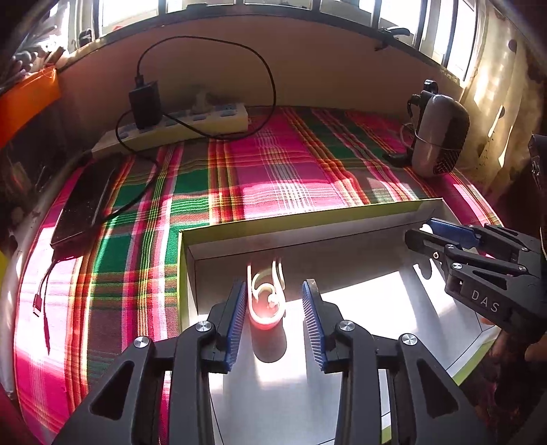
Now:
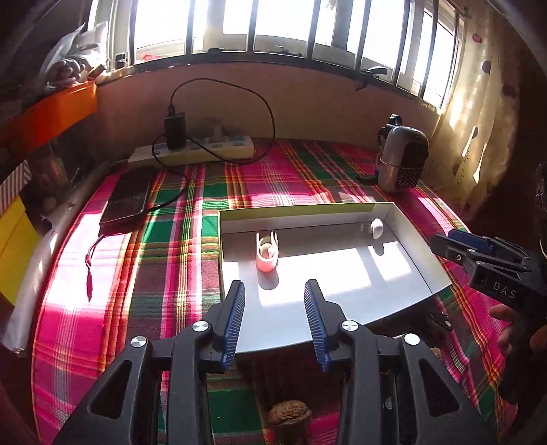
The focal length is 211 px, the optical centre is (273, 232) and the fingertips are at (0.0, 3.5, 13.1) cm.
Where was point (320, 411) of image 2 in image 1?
out of view
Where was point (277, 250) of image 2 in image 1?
[282, 296]
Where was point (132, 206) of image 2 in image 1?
[84, 216]
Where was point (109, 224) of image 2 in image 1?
[60, 245]
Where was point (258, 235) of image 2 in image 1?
[251, 268]
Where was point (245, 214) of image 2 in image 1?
[230, 230]
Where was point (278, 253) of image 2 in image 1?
[284, 299]
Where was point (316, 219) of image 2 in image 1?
[343, 228]
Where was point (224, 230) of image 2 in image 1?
[198, 255]
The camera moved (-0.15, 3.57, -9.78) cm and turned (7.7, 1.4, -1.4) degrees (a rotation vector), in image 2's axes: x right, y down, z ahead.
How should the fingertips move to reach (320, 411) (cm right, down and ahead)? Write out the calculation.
Same point in image 1: out of view, so can't triangulate
Depth by eye ≈ 11.8 cm
Right of the camera ≈ 3.7 cm
Down from the camera ≈ 14.0 cm
From the fingertips = (right, down, depth) − fingertips = (3.7, 14.0, 11.8) − (0.0, 3.5, 13.1) = (3.7, 10.5, -1.3) cm
Would the fingertips close on that exact spot? no
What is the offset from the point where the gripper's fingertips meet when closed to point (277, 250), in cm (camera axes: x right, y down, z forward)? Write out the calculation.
Same point in image 1: (282, 296)
Lens distortion: small
Without the rotation = (282, 296) rotated by (-7.7, -1.4, 1.4) degrees = (275, 329)
Parallax in y = 329 − 250 = 79 px
Pixels from centre = 329 − 232 = 97 px
Depth = (focal length × move down − pixels from centre × move ahead) ÷ parallax = (211 × 3.57 − 97 × (-9.78)) ÷ 79 = (753.27 − (-948.66)) ÷ 79 = 1701.93 ÷ 79 = 21.5 cm
Right of the camera = (x − centre x) × depth ÷ focal length = (277 − 273) × 21.5 ÷ 211 = 0.4 cm
Down from the camera = (y − centre y) × depth ÷ focal length = (250 − 232) × 21.5 ÷ 211 = 1.8 cm
From the fingertips = (right, down, depth) − fingertips = (0.4, 1.8, 21.5) − (0.0, 3.5, 13.1) = (0.4, -1.7, 8.4) cm
Would the fingertips close on that exact spot? no
